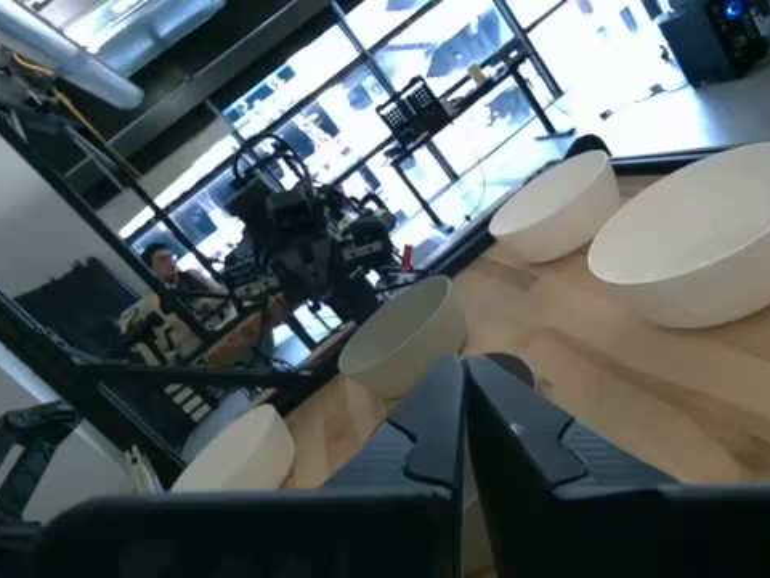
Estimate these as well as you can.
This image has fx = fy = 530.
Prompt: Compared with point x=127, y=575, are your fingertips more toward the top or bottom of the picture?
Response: top

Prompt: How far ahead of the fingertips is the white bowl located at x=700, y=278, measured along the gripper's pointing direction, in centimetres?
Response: 20.3 centimetres

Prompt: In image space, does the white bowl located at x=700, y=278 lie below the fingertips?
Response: no

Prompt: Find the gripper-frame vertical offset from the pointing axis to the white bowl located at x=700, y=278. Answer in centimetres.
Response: down: 5.1 centimetres

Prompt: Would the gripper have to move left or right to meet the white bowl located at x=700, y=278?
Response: right

